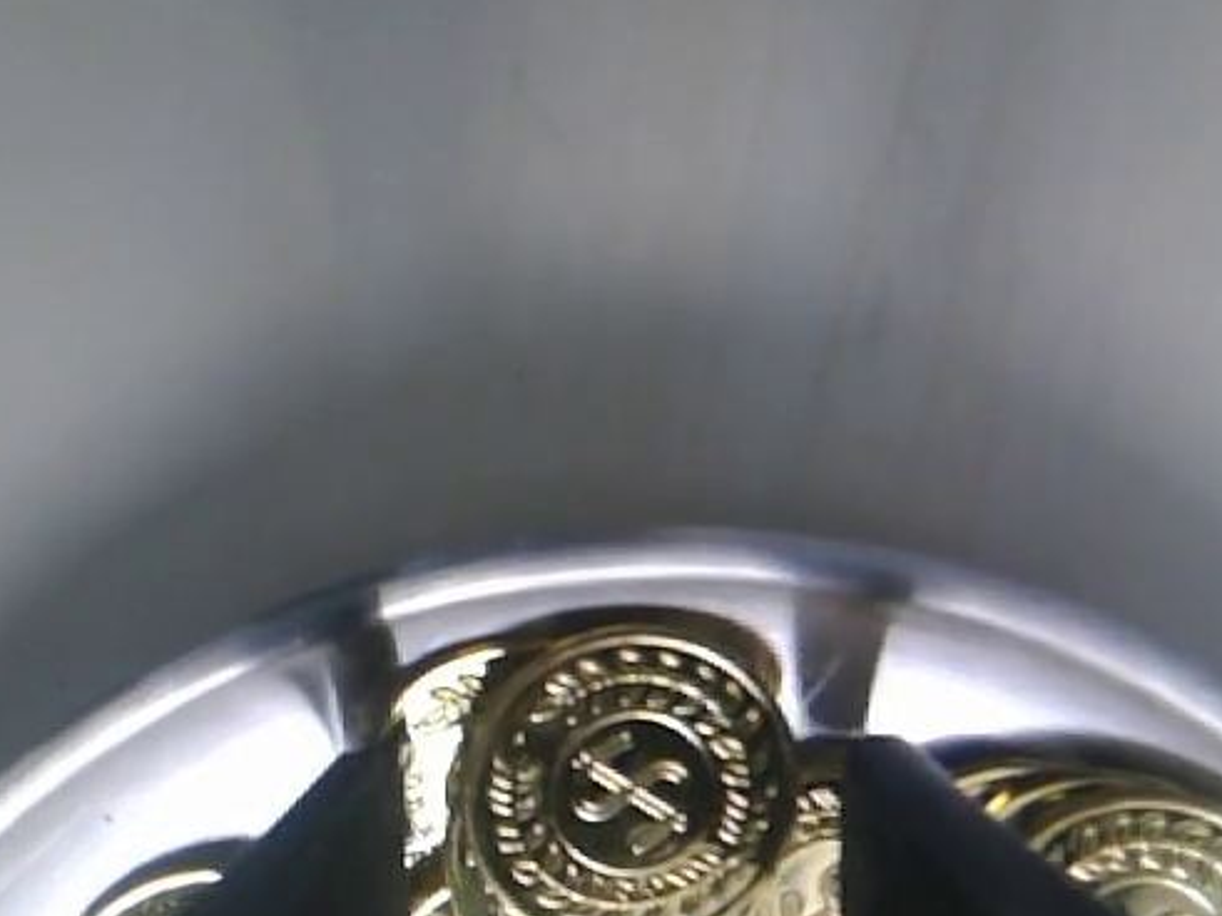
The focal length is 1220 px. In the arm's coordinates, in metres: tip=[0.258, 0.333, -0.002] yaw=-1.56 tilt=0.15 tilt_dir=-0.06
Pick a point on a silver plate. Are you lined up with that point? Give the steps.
Silver plate: pixel (897, 643)
Where the gripper would land: (617, 814)
Gap right in the image ≈ 0.029 m
Gap up in the image ≈ 0.017 m
Image right, in the arm's axes = (cos(yaw), sin(yaw)) = (cos(-1.56), sin(-1.56)) = (0.011, -1.000)
Image up, in the arm's axes = (-sin(yaw), cos(yaw)) = (1.000, 0.011)
Move = gap right · image right + gap up · image up = 0.029 · (0.011, -1.000) + 0.017 · (1.000, 0.011) = (0.017, -0.029) m
New position = tip + move = (0.258, 0.333) + (0.017, -0.029) = (0.275, 0.304) m
Distance to move = √(0.017² + (-0.029)²) = 0.034 m
Lined up (within 0.02 m)? 0.034 ≥ 0.02, so no
